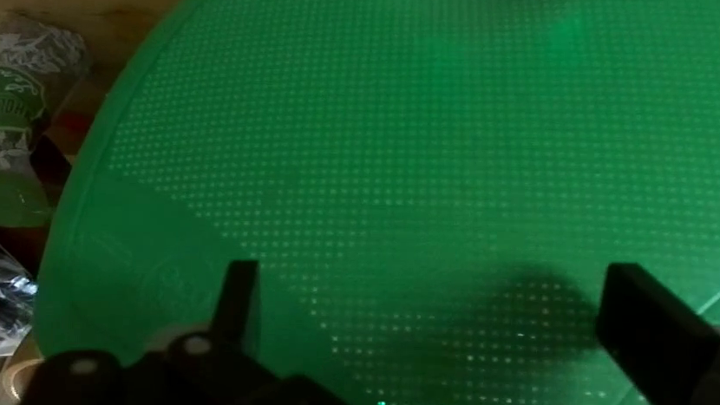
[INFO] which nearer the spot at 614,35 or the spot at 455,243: the spot at 455,243
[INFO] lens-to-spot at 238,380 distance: 10 centimeters
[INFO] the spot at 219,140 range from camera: 20 centimeters
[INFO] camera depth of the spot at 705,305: 17 centimeters
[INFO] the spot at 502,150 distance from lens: 20 centimeters
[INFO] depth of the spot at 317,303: 17 centimeters
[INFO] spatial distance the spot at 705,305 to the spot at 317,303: 10 centimeters
